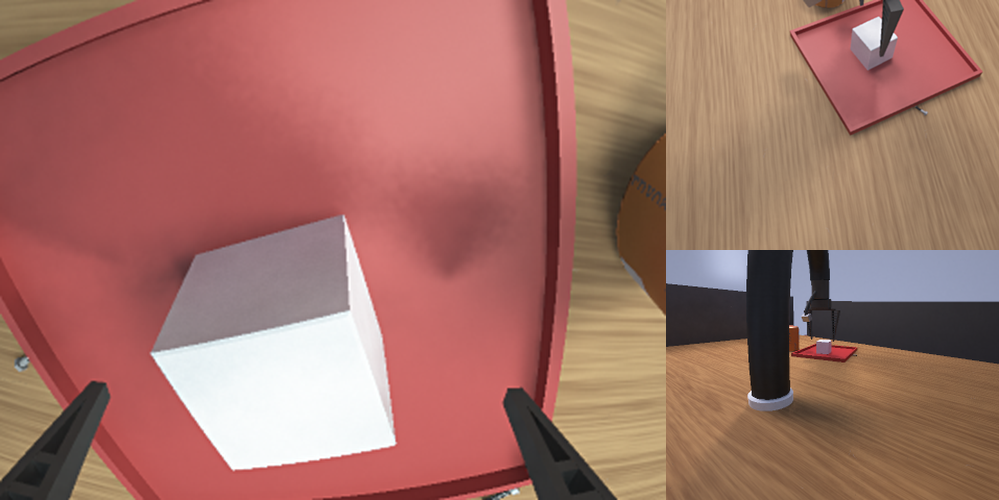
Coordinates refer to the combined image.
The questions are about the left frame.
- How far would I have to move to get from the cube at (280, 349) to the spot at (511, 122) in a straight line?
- The estimated distance from the spot at (511, 122) to the cube at (280, 349) is 9.8 cm.
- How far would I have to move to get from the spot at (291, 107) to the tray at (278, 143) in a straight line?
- The estimated distance from the tray at (278, 143) to the spot at (291, 107) is 1.2 cm.
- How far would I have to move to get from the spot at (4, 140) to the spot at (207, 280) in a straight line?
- The estimated distance from the spot at (207, 280) to the spot at (4, 140) is 9.3 cm.
